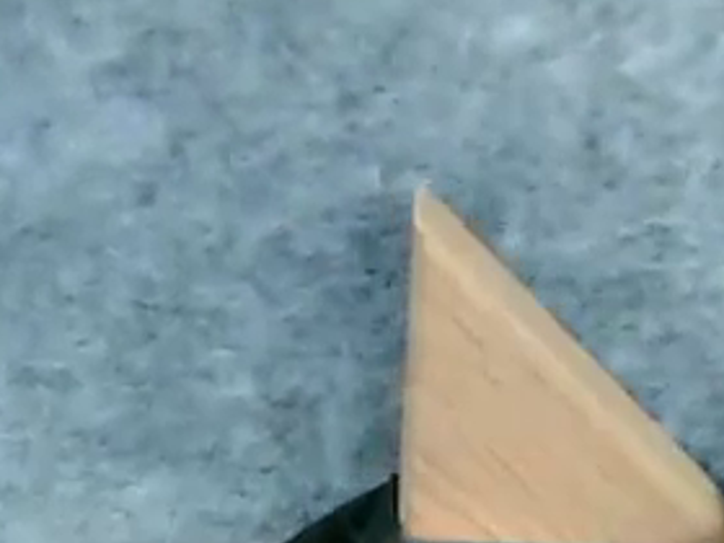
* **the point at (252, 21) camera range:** 3.8 in
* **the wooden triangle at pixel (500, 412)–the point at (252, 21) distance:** 1.6 in
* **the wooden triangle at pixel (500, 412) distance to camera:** 4.2 in
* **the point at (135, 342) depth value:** 4.5 in
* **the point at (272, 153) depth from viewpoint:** 4.0 in
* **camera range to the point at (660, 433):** 4.3 in
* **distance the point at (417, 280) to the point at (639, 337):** 0.8 in
